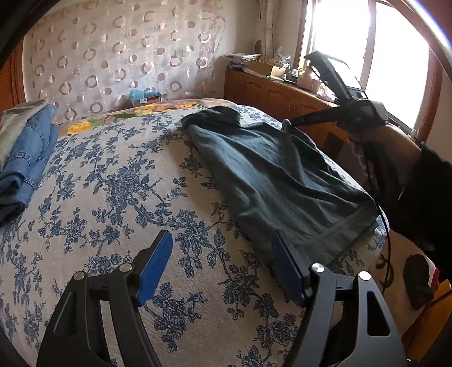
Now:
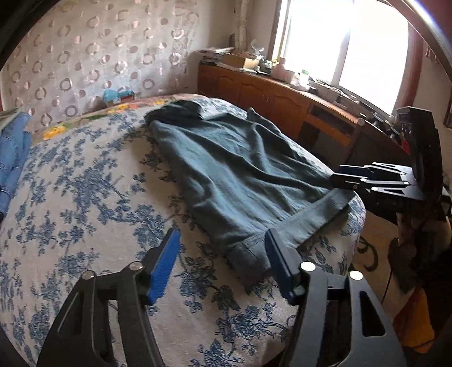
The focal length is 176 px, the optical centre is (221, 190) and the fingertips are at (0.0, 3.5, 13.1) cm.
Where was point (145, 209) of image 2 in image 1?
[187, 214]
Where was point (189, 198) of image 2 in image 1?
[233, 206]
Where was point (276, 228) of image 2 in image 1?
[315, 240]
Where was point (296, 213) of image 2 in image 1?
[332, 227]
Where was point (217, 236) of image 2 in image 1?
[261, 246]
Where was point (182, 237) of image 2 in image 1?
[226, 245]
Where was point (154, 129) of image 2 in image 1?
[193, 133]
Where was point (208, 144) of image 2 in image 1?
[249, 153]
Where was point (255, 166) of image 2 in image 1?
[294, 178]
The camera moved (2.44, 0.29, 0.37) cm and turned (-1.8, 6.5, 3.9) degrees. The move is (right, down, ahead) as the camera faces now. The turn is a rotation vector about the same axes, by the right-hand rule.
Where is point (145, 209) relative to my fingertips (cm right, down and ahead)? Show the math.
Same point in image 1: (187, 214)
Lens distortion: too large to triangulate
Depth ≈ 15.9 cm
Right of the camera ≈ -7.5 cm
Down from the camera ≈ 1.9 cm
From the fingertips = (right, down, depth) - fingertips = (-7.5, 1.9, 15.9) - (0.0, 3.5, 13.1) = (-7.5, -1.6, 2.8) cm
Would the fingertips close on that exact spot? no
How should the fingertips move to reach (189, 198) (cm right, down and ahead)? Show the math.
Same point in image 1: (233, 206)
Lens distortion: small
Without the rotation = (233, 206) rotated by (1.8, -6.5, -3.9) degrees = (214, 200)
Parallax in x = 214 - 189 = 25 px
Pixels from centre = 214 - 221 = -7 px
Depth = (focal length * move right - pixels from centre * move ahead) / parallax = (176 * 2.44 - (-7) * 0.37) / 25 = (429.44 - (-2.59)) / 25 = 432.03 / 25 = 17.3 cm
Right of the camera ≈ -3.3 cm
Down from the camera ≈ 0.8 cm
From the fingertips = (right, down, depth) - fingertips = (-3.3, 0.8, 17.3) - (0.0, 3.5, 13.1) = (-3.3, -2.7, 4.2) cm
Would the fingertips close on that exact spot? no
